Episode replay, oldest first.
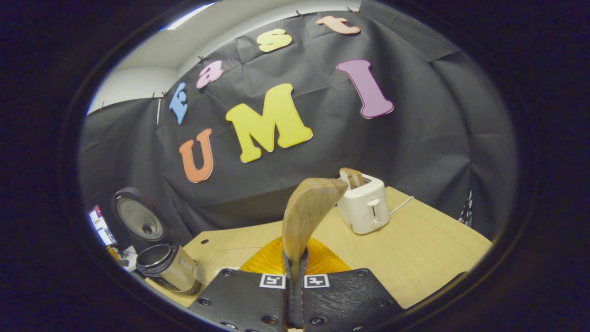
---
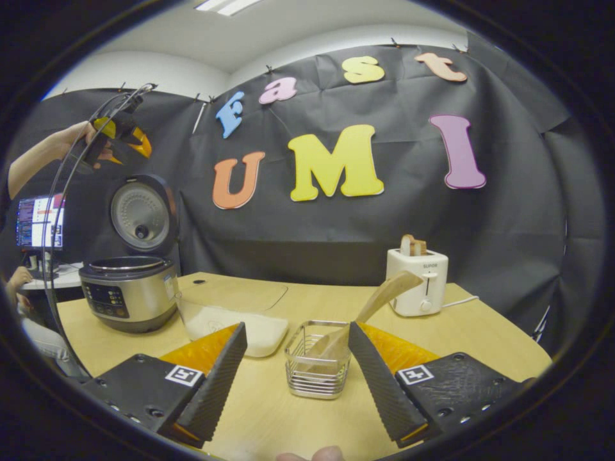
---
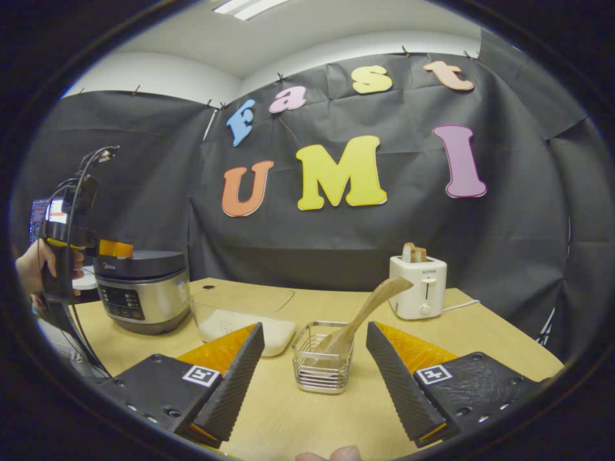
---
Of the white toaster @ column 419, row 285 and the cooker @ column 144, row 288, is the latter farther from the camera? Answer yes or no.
no
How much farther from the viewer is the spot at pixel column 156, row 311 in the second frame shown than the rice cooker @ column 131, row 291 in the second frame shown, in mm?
approx. 46 mm
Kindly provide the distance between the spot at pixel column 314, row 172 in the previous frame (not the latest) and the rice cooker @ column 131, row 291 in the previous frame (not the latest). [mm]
approx. 725 mm
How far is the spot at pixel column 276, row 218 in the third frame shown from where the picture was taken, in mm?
approx. 899 mm
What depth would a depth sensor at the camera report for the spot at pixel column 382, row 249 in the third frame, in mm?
approx. 685 mm
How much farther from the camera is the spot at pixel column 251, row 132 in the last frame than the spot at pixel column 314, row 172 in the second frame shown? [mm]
316 mm
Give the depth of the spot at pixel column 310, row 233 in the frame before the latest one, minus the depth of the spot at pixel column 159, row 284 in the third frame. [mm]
414 mm
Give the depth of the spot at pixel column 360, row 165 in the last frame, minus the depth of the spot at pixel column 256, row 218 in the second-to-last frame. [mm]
-156 mm
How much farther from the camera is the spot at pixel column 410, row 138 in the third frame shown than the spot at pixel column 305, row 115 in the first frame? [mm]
91 mm
